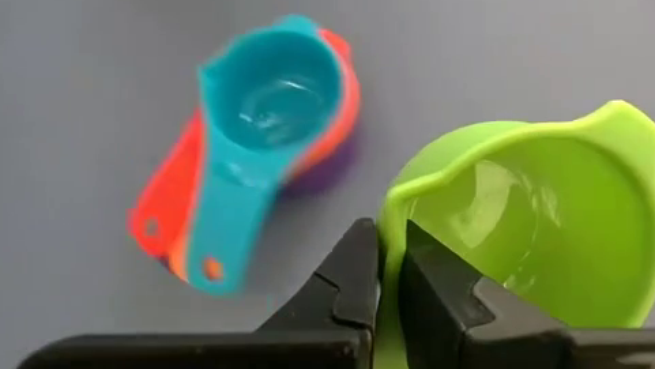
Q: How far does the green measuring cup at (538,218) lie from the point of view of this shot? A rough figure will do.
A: 5 inches
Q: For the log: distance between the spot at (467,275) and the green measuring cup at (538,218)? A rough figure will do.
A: 2 inches
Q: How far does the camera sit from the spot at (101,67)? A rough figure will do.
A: 13 inches
